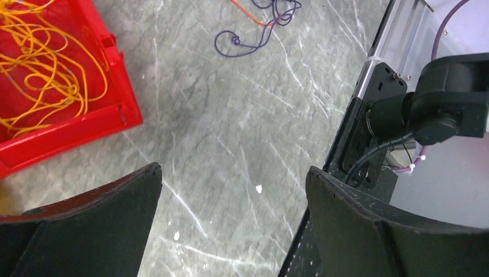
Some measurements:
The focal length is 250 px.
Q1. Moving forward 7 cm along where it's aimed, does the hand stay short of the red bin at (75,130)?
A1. No.

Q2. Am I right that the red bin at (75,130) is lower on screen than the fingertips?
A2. No.

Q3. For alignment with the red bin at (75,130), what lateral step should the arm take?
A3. 13.1 cm left.

